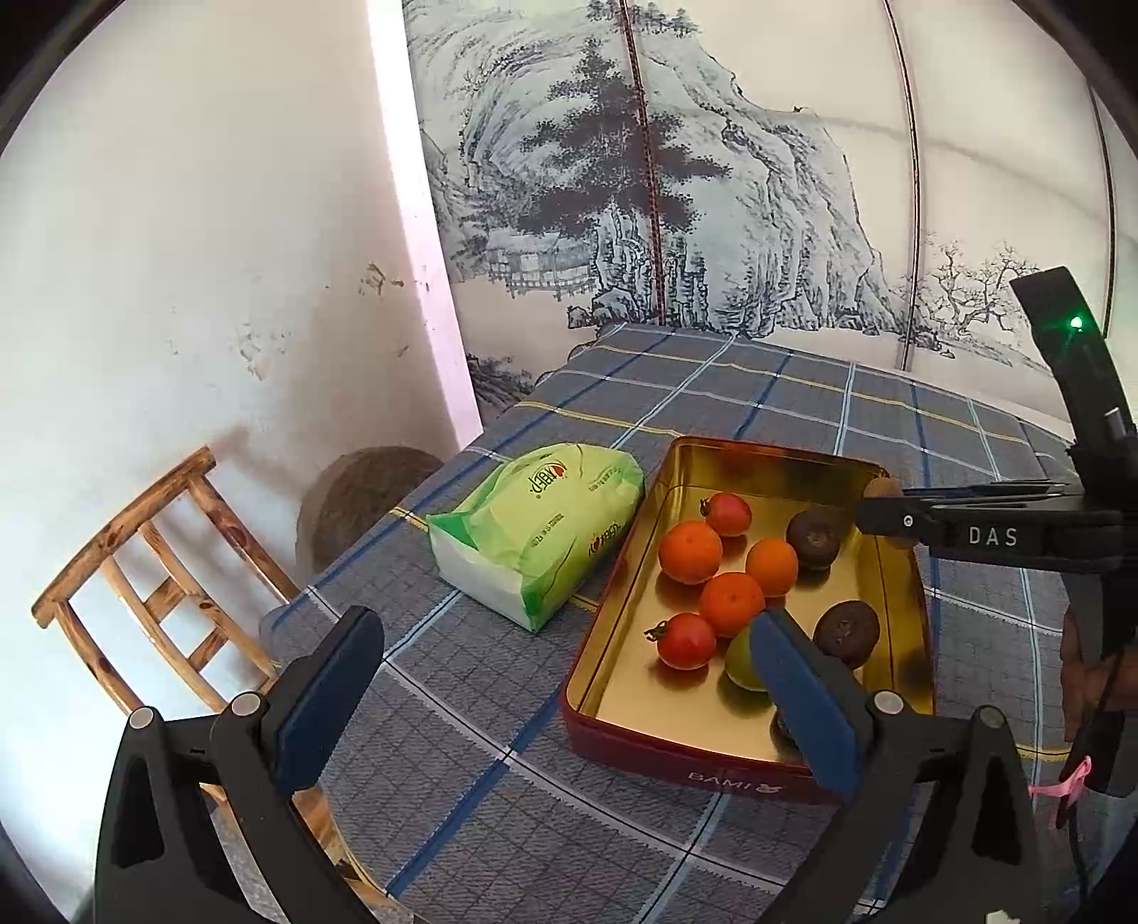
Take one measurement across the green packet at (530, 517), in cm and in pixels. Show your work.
Physical span ≈ 13.5 cm
Endpoints: (466, 592), (594, 445)
Apparent span = √((594 − 466)² + (592 − 445)²) = 195 px
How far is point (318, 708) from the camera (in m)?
0.07
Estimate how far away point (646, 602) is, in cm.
26.5
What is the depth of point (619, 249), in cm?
74.6
